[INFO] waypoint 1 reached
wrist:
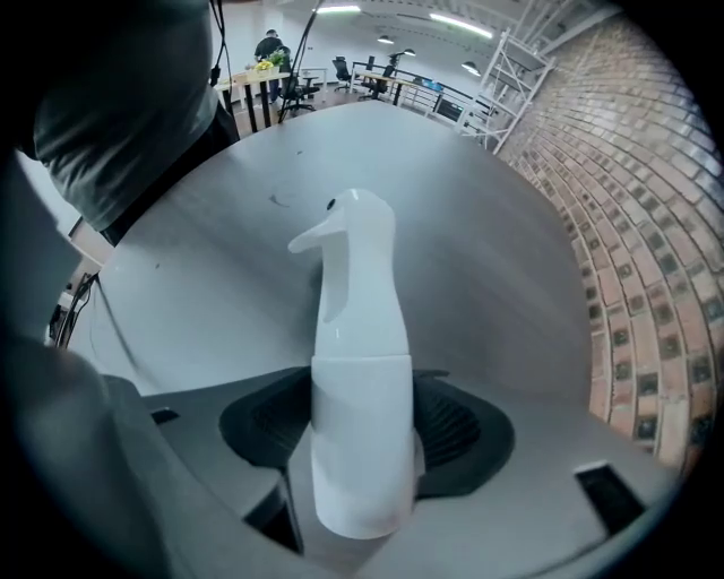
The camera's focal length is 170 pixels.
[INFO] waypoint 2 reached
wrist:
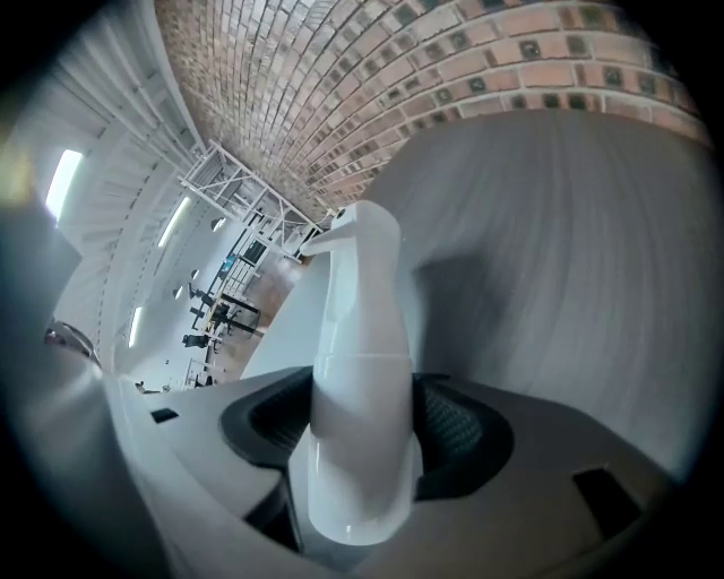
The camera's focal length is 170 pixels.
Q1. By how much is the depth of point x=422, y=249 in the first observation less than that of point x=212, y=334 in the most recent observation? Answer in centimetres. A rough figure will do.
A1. 325 centimeters

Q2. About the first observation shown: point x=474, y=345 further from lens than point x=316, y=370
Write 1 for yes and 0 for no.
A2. 1

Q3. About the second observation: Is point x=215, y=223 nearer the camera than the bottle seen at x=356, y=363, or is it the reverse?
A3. the bottle seen at x=356, y=363

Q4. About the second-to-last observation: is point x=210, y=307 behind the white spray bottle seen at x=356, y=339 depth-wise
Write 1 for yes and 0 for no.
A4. 1

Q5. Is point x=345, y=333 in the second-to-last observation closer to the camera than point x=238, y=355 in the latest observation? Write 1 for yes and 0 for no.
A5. 1

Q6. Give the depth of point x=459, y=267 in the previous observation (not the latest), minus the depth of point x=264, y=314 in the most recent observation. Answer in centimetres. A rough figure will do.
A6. -232 centimeters

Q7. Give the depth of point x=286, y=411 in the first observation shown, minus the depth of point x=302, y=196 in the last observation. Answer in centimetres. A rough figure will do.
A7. -154 centimeters

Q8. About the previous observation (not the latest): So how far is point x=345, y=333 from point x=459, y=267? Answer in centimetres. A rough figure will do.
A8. roughly 16 centimeters

